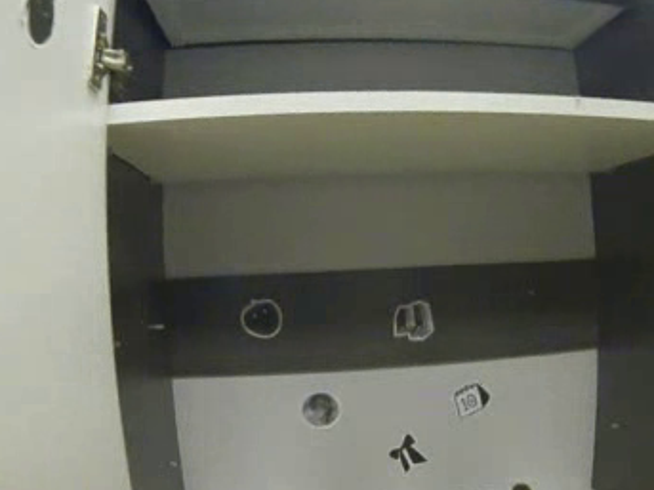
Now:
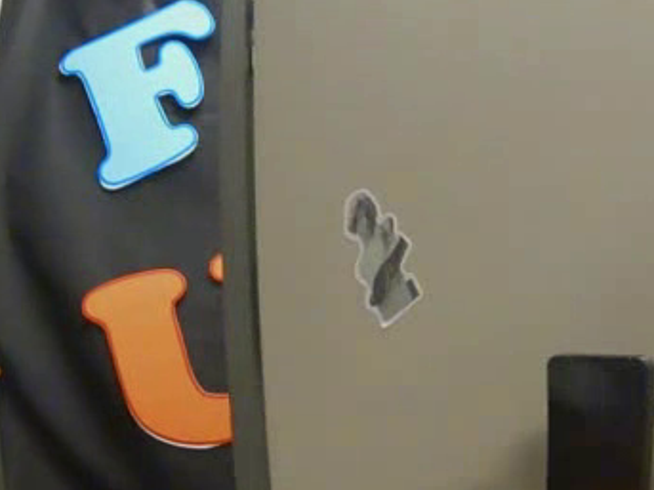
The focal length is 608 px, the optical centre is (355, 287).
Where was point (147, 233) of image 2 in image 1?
hidden
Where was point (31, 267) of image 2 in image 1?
out of view
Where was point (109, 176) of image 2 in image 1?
hidden
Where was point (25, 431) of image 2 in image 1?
out of view
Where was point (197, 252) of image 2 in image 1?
hidden
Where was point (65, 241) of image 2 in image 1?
out of view
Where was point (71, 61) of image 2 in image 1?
out of view
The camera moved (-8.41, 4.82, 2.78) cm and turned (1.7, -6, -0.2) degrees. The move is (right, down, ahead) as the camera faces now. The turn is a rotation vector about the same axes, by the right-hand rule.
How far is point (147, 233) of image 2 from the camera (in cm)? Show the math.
In image 1: hidden, so can't triangulate
Estimated depth ≈ 86.7 cm
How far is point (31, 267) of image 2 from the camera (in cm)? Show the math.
In image 1: out of view, so can't triangulate
Estimated depth ≈ 84.7 cm
